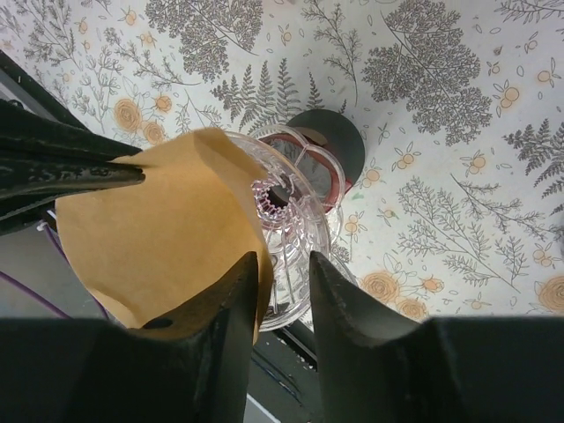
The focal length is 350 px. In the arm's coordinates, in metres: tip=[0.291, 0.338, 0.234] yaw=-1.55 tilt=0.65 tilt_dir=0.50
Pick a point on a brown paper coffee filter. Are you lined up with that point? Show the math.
Brown paper coffee filter: pixel (145, 246)
Spot straight below the gripper: (352, 177)
Gap right in the image ≈ -0.064 m
Gap up in the image ≈ 0.001 m
Image right, in the arm's axes = (cos(yaw), sin(yaw)) = (cos(-1.55), sin(-1.55)) = (0.021, -1.000)
Image up, in the arm's axes = (-sin(yaw), cos(yaw)) = (1.000, 0.021)
Move = gap right * image right + gap up * image up = -0.064 * (0.021, -1.000) + 0.001 * (1.000, 0.021) = (0.000, 0.064) m
Target = tip + move = (0.291, 0.338) + (0.000, 0.064) = (0.291, 0.402) m
Length of the move = sqrt(0.000^2 + 0.064^2) = 0.064 m
Lined up (within 0.02 m)? 0.064 >= 0.02, so no
